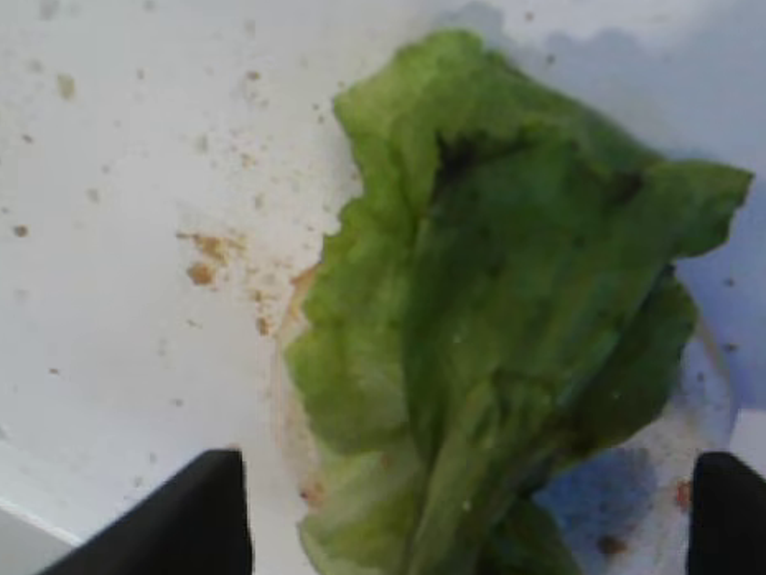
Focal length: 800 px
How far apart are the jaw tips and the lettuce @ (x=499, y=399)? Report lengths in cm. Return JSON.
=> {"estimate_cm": 2.2}
